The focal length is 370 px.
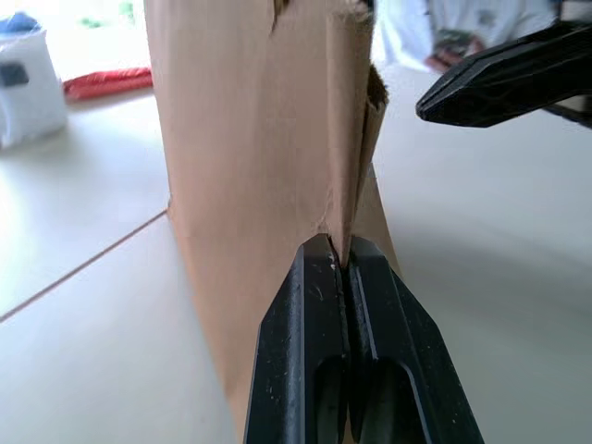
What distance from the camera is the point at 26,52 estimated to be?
31.3cm

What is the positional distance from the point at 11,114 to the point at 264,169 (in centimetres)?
31.7

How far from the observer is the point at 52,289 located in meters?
0.221

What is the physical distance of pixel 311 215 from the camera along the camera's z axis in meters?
0.100

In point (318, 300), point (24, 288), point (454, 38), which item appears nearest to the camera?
point (318, 300)

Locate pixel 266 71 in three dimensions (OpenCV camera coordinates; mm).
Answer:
(-9, -44, 105)

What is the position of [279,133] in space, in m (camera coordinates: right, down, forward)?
(-0.005, -0.026, 0.106)

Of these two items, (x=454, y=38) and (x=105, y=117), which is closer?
(x=105, y=117)

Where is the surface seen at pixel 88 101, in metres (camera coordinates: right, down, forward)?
(-0.253, -0.148, 0.435)

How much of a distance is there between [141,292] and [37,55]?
25.3 centimetres

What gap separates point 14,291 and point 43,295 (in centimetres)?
1.8

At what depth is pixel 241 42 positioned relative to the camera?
0.377ft

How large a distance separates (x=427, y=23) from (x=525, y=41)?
90.7 centimetres

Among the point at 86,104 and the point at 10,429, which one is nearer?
the point at 10,429

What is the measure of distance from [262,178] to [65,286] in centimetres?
17.7

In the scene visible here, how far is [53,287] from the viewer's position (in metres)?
0.223

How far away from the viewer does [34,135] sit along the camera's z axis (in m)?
0.332

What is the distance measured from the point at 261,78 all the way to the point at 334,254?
0.204ft

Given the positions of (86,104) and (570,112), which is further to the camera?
(86,104)

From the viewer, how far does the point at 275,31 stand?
3.83 inches

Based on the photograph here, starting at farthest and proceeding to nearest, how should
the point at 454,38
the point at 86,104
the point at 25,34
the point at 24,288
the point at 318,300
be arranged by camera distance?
the point at 454,38 > the point at 86,104 > the point at 25,34 > the point at 24,288 > the point at 318,300

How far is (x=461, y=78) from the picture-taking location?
0.154m

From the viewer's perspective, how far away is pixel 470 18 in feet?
2.904
